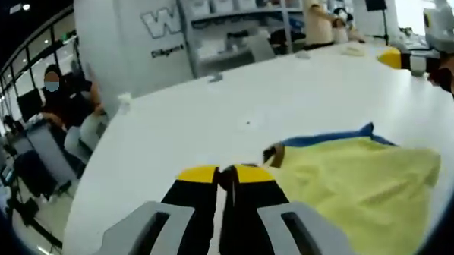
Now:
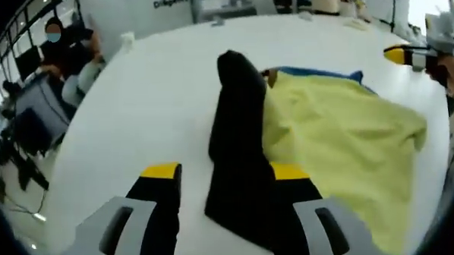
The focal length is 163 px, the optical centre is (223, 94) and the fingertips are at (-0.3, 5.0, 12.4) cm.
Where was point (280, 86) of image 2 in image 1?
[288, 163]
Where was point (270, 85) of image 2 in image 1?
[277, 165]
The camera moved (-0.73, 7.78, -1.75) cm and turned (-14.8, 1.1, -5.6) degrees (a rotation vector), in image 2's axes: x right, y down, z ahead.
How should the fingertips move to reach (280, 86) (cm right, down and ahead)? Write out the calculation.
Match in image 1: (288, 163)
Lens distortion: too large to triangulate
Depth by eye: about 28.6 cm
Right of the camera: about 10.5 cm
Down from the camera: about -1.6 cm
Offset = (right, down, depth) - fingertips = (10.5, -1.6, 28.6) - (-0.3, 5.0, 12.4) = (10.8, -6.6, 16.2) cm
Is that point where the fingertips would close? no
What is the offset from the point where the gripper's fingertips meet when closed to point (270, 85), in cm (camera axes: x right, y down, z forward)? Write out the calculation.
Match in image 1: (277, 165)
Lens distortion: too large to triangulate
Depth by eye: about 28.9 cm
Right of the camera: about 8.7 cm
Down from the camera: about -1.7 cm
Offset = (right, down, depth) - fingertips = (8.7, -1.7, 28.9) - (-0.3, 5.0, 12.4) = (9.0, -6.7, 16.5) cm
Is that point where the fingertips would close? no
